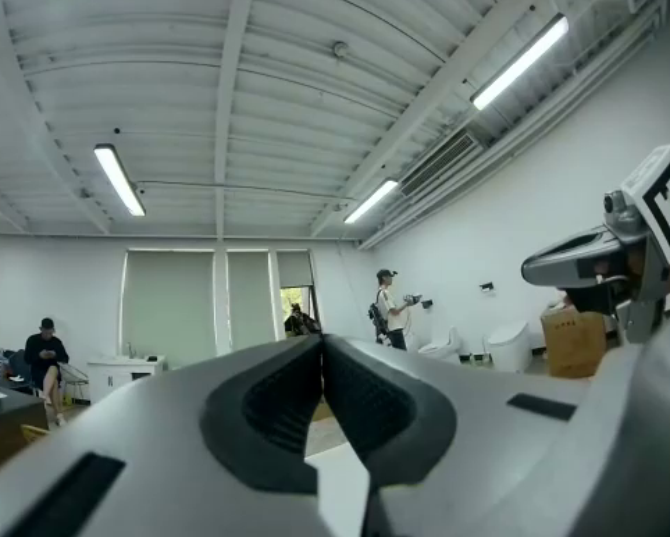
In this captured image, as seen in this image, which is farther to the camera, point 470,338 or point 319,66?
point 470,338

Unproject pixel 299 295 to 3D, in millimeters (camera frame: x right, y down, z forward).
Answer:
(-645, 507, 3846)

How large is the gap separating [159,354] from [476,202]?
5.10 m

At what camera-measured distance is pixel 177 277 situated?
2842 millimetres

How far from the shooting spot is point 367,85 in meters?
1.35

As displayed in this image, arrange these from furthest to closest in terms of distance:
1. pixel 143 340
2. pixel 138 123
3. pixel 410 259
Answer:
pixel 410 259 → pixel 143 340 → pixel 138 123

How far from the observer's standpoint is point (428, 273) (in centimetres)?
347.5

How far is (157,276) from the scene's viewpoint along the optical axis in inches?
106.30

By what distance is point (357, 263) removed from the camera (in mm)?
4313

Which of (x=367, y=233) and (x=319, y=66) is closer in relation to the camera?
(x=319, y=66)

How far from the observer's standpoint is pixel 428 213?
3.25 metres

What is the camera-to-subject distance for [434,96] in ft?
4.37

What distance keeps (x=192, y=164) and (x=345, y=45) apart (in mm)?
1848

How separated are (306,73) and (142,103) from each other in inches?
53.44

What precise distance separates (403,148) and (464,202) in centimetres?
135.5

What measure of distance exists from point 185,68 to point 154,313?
3.22 m

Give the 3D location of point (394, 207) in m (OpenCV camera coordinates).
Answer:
(1.033, -1.023, 3.473)

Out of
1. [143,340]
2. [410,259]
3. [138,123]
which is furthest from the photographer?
[410,259]

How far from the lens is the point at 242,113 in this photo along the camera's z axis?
1361mm

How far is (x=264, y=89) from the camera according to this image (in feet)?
3.97

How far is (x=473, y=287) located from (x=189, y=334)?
13.886ft

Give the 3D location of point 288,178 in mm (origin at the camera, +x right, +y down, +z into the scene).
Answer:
(-559, -1082, 2339)

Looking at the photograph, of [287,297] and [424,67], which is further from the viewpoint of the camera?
[287,297]
